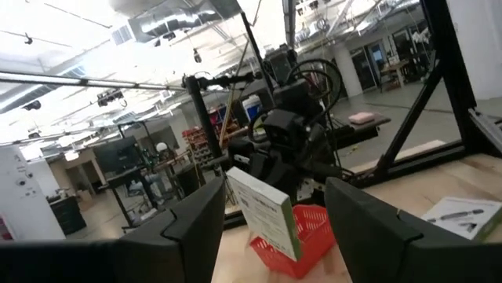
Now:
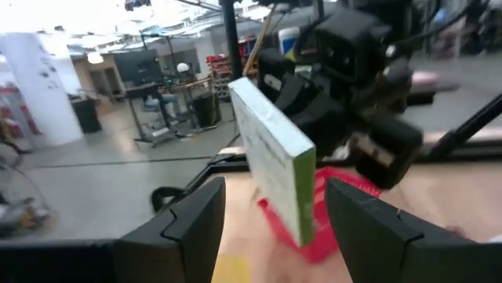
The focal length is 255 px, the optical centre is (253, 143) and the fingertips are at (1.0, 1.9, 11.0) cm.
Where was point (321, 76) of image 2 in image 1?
[273, 150]
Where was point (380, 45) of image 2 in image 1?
[302, 126]
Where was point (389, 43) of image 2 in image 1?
[306, 124]
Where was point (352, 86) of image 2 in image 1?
[294, 152]
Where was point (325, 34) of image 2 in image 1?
[270, 126]
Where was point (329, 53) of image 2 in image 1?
[274, 135]
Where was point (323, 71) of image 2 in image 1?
[274, 146]
